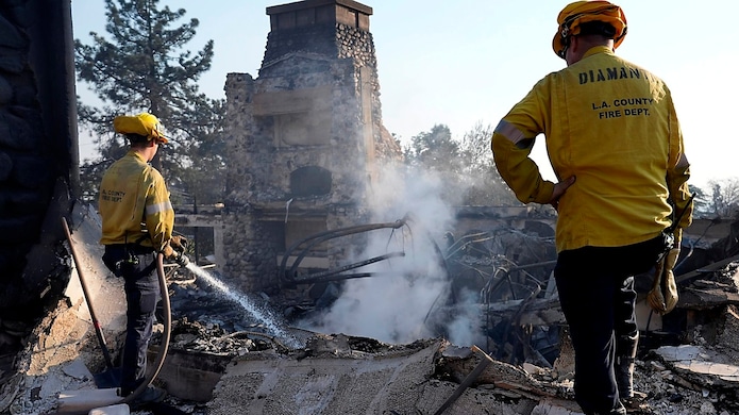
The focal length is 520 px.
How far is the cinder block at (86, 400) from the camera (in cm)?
314.6
